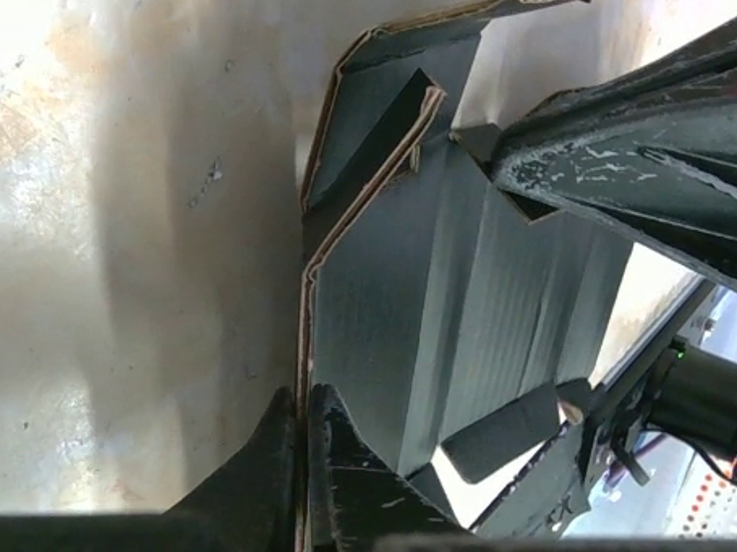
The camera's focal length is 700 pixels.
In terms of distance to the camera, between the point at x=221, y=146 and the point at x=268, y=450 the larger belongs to the point at x=221, y=146.
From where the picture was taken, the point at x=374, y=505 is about 85mm away.
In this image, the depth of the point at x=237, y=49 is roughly 129mm.
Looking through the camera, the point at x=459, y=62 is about 184mm away.
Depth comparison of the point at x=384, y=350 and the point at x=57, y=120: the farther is the point at x=384, y=350.
